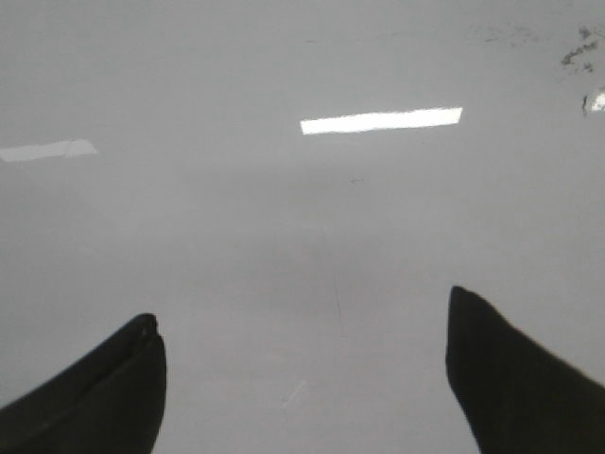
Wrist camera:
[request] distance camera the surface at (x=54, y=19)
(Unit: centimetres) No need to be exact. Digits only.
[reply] 36
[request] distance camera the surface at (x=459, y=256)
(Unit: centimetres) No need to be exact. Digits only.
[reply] 34
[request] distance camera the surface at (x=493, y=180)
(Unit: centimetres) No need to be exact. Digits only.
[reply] 33
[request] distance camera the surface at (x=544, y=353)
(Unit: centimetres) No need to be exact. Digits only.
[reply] 9
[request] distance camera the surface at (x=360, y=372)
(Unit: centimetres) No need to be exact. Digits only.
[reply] 35
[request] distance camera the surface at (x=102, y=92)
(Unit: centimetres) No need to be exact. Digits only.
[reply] 36
